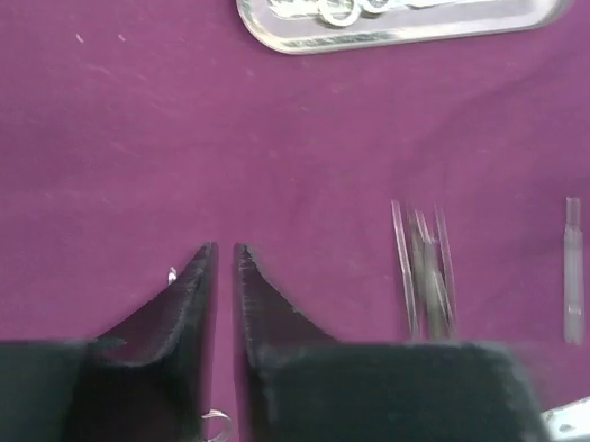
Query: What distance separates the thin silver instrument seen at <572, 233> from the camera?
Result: 0.357 m
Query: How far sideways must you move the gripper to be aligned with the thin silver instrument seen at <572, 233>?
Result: right 0.274 m
